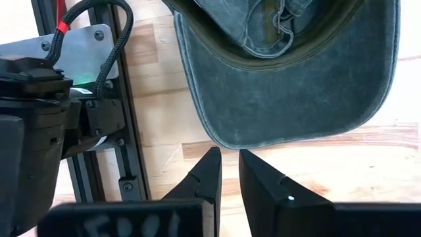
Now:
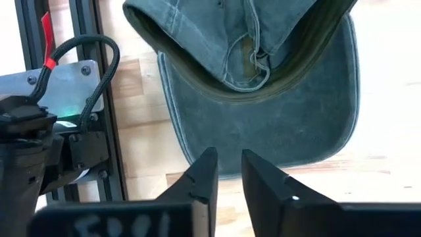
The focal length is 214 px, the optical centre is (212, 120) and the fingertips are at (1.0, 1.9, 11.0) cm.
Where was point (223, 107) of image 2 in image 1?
[241, 75]
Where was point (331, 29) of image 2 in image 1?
out of view
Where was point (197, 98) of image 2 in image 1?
[214, 64]
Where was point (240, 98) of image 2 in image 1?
[260, 65]
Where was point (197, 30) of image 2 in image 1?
out of view
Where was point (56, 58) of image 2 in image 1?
[68, 21]
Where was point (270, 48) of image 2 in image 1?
[297, 8]
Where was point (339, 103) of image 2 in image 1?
[371, 70]
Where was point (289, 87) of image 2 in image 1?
[314, 53]
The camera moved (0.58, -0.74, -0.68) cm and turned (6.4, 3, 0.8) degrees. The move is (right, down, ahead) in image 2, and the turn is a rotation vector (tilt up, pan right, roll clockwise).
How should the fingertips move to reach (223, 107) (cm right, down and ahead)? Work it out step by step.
In image 1: (241, 75)
Lens distortion: small
With the camera's turn undone = (241, 75) rotated by (-6.4, -3, -0.8) degrees = (229, 99)
Disparity in y = 99 - 107 = -8 px, too small to triangulate
Estimated depth ≈ 21.0 cm
Right of the camera = (x - centre x) · depth / focal length = (223 - 212) · 21.0 / 214 = 1.1 cm
Down from the camera = (y - centre y) · depth / focal length = (107 - 120) · 21.0 / 214 = -1.3 cm
Offset = (right, down, depth) - fingertips = (1.1, -1.3, 21.0) - (1.0, 1.9, 11.0) = (0.1, -3.2, 10.0) cm
If I closed now, would that point be between the fingertips? no
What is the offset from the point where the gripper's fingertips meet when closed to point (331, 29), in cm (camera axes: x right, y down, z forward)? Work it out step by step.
In image 1: out of view, so can't triangulate
Estimated depth ≈ 17.4 cm
Right of the camera ≈ 9.9 cm
Down from the camera ≈ -7.5 cm
Offset = (right, down, depth) - fingertips = (9.9, -7.5, 17.4) - (1.0, 1.9, 11.0) = (8.9, -9.4, 6.4) cm
If I closed now, would that point be between the fingertips? no
